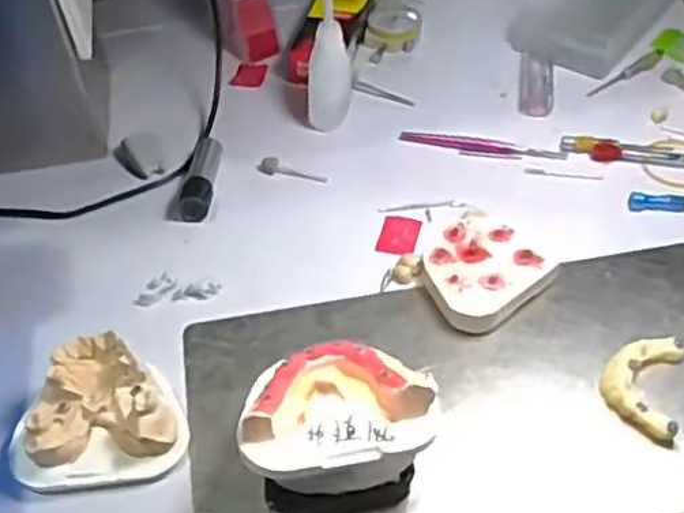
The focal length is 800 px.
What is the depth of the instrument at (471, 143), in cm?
48.4
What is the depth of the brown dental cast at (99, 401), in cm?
36.8
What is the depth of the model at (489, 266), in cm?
41.4
